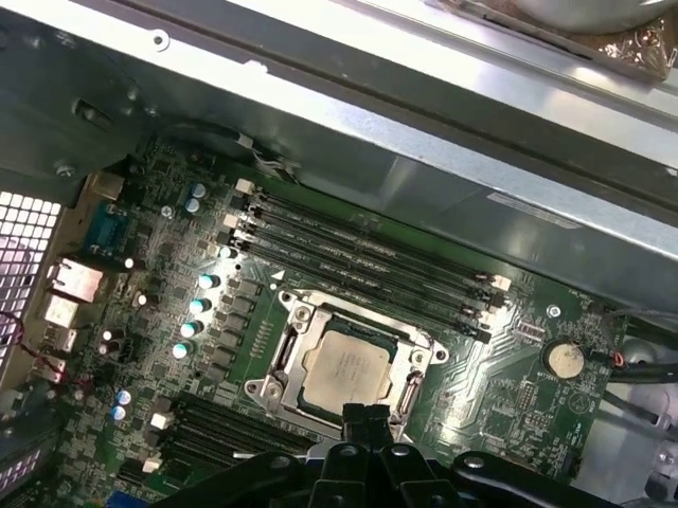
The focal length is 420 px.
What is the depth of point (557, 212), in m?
0.093
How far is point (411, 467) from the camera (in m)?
0.105
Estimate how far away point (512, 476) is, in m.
0.100
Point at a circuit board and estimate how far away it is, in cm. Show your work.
Location: (269, 240)
Edge pixels: (98, 321), (607, 380)
Apparent span = sqrt((607 - 98)^2 + (380 - 321)^2) = 512 px
Actual span ≈ 29.6 cm
Depth = focal length * actual span / apparent span = 420 * 29.6 / 512 = 24.3 cm
